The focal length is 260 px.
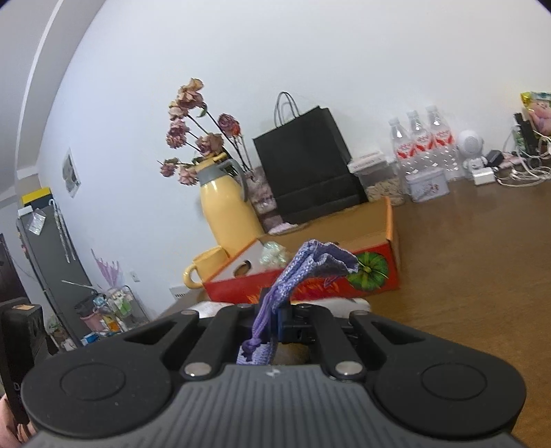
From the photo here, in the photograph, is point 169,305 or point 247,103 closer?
point 247,103

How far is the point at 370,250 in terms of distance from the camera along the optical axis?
29.6 centimetres

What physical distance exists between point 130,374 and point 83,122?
2.012 meters

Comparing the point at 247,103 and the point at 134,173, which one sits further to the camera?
the point at 134,173

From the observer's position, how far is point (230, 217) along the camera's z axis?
689 mm

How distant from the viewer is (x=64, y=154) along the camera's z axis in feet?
5.398

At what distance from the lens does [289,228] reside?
64.9 centimetres

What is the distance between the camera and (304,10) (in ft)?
2.029

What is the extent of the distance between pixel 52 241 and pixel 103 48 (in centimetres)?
203.4

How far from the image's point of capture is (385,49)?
57.5 cm

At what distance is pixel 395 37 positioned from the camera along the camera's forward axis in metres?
0.544

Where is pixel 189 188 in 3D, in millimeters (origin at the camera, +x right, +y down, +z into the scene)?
(-378, -159, 1083)

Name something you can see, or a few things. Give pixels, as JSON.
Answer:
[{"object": "red box", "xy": [310, 286]}]

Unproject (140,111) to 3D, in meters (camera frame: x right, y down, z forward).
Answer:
(-0.666, -0.559, 1.068)

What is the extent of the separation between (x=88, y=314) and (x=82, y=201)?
1.118 meters

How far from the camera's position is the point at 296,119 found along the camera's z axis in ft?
2.221

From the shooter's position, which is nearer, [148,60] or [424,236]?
[424,236]

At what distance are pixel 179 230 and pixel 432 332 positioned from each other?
1.183m
